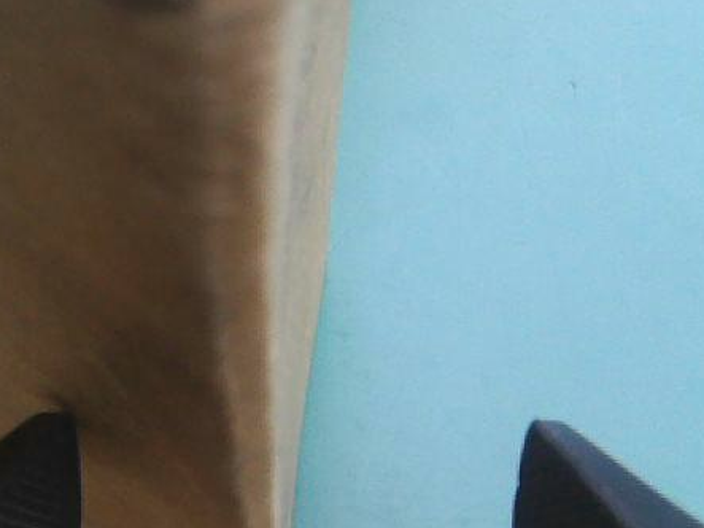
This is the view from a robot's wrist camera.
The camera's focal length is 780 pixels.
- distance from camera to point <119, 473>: 13.8 cm
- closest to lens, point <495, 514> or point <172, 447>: point <172, 447>
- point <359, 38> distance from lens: 27.8 cm
